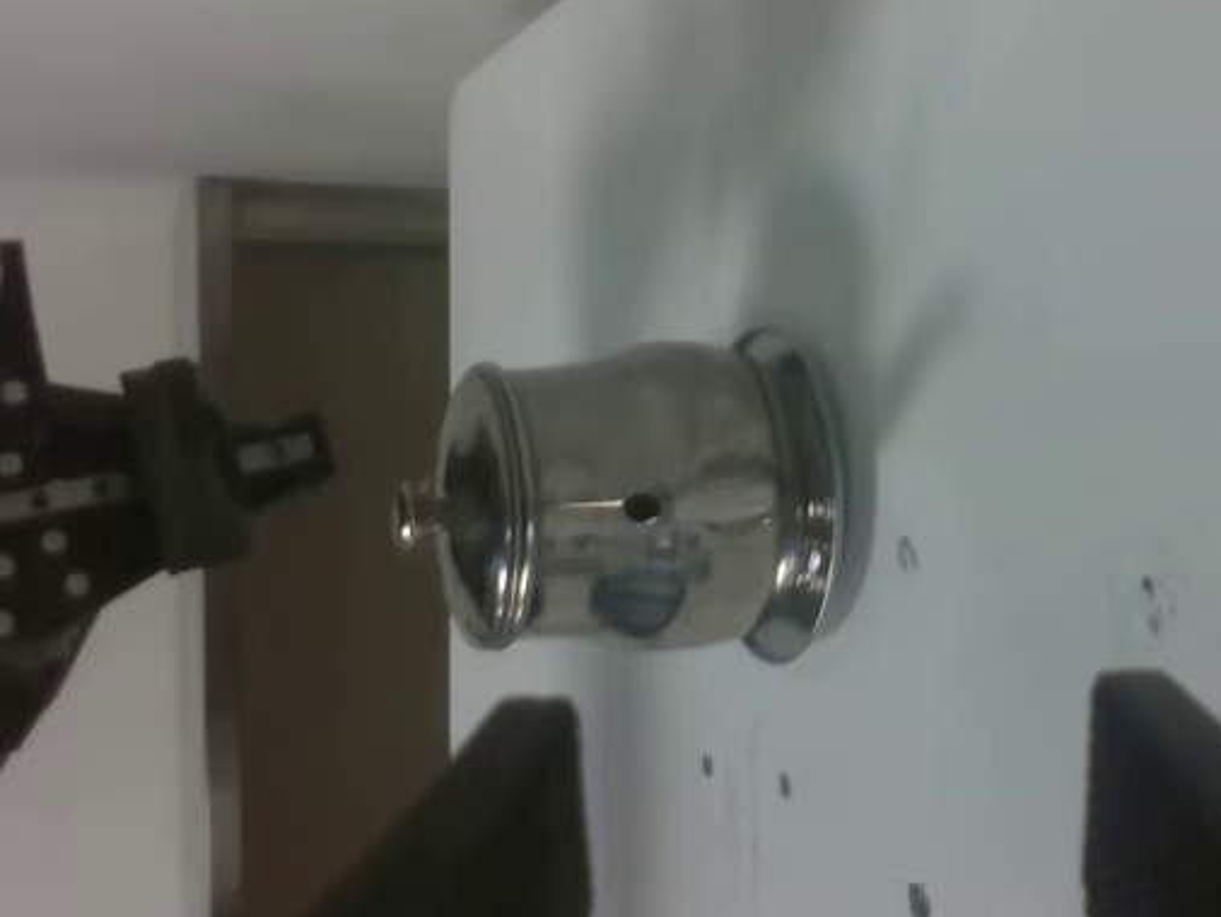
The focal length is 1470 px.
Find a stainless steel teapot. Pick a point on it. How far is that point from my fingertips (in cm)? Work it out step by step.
Where the fingertips would meet: pixel (807, 749), depth ≈ 12.0 cm
Stainless steel teapot: pixel (645, 495), depth ≈ 41.7 cm
Ahead = object depth - fingertip depth = 41.7 - 12.0 = 29.7 cm
Right of the fingertips ≈ -4.0 cm
Down from the fingertips ≈ 0.2 cm
Total distance = √(ahead² + right² + down²) = √(29.7² + (-4.0)² + 0.2²) = 30.0 cm
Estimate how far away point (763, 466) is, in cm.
43.3
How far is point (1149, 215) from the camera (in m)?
0.324
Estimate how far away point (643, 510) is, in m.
0.416
